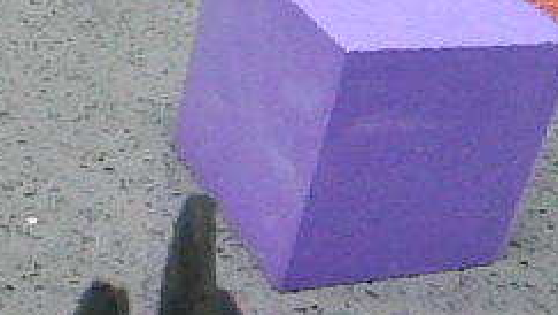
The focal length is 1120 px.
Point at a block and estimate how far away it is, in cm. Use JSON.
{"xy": [375, 83], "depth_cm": 22.2}
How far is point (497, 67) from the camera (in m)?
0.233
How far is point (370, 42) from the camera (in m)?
0.219
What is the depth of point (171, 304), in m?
0.122
